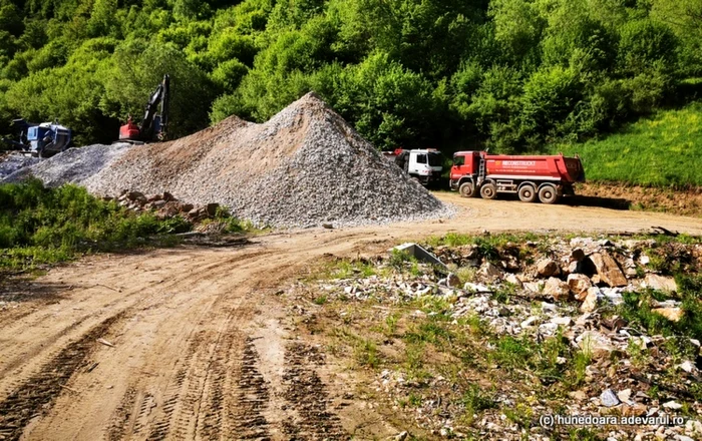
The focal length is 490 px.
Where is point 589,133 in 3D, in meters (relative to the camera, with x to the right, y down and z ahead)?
(13.72, -5.00, 27.94)

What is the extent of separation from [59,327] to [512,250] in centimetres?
980

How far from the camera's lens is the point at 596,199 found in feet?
77.3

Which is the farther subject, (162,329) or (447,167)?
(447,167)

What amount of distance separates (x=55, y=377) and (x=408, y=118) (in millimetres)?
29238

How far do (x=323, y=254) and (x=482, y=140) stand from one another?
23693 millimetres

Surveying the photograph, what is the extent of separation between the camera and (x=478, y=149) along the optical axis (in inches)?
1261

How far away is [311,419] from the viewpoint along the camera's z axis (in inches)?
164

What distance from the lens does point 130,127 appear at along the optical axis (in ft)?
93.4

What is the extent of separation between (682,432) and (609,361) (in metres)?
1.26

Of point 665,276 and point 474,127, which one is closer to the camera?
point 665,276

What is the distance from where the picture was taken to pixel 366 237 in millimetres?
13578

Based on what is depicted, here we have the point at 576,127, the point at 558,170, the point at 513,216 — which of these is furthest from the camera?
the point at 576,127

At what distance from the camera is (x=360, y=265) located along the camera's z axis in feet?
33.4

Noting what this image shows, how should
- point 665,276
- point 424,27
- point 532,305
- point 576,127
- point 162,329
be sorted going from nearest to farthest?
1. point 162,329
2. point 532,305
3. point 665,276
4. point 576,127
5. point 424,27

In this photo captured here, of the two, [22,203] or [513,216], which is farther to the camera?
[513,216]

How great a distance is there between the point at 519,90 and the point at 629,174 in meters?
10.7

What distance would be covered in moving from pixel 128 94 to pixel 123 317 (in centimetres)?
4220

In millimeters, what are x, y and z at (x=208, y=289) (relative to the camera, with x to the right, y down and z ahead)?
(-2469, 1187, 8383)

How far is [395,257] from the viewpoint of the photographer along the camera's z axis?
1027 centimetres

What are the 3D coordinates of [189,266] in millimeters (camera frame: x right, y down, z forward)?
(-3346, 943, 10023)

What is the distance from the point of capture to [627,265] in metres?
11.4

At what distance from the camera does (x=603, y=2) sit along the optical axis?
4050cm
